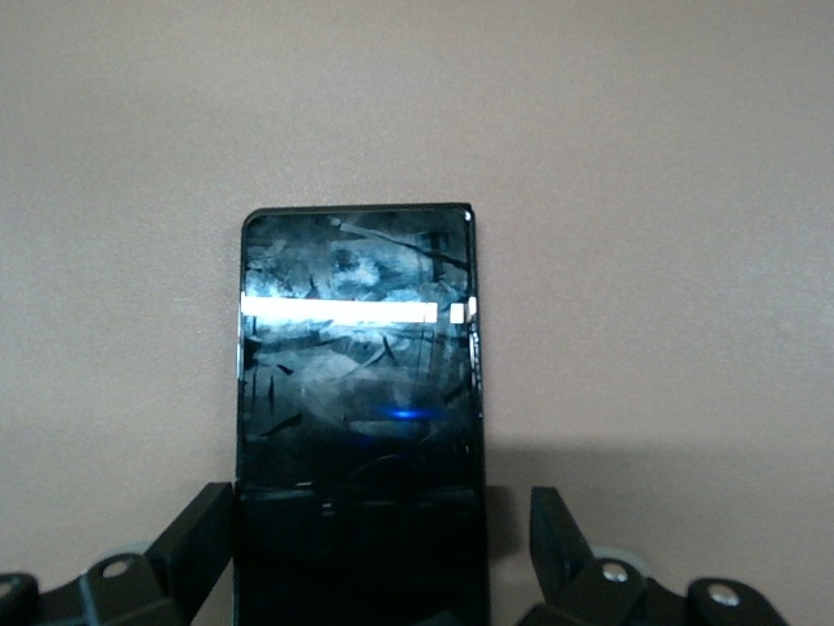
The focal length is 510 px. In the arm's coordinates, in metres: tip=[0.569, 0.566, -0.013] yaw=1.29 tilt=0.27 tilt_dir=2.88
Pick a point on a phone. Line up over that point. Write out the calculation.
Phone: at (360, 528)
Spot straight below the gripper: (387, 498)
Gap right in the picture ~ -0.007 m
Gap up in the picture ~ -0.004 m
Picture right, in the arm's axes = (cos(yaw), sin(yaw)) = (cos(1.29), sin(1.29)) = (0.277, 0.961)
Picture up, in the arm's axes = (-sin(yaw), cos(yaw)) = (-0.961, 0.277)
Move = gap right * picture right + gap up * picture up = -0.007 * (0.277, 0.961) + (-0.004) * (-0.961, 0.277) = (0.002, -0.008) m
New position = tip + move = (0.569, 0.566) + (0.002, -0.008) = (0.571, 0.558) m
Length of the move = sqrt(0.002**2 + (-0.008)**2) = 0.008 m
Lined up before moving (within 0.02 m)? 0.008 < 0.02, so yes
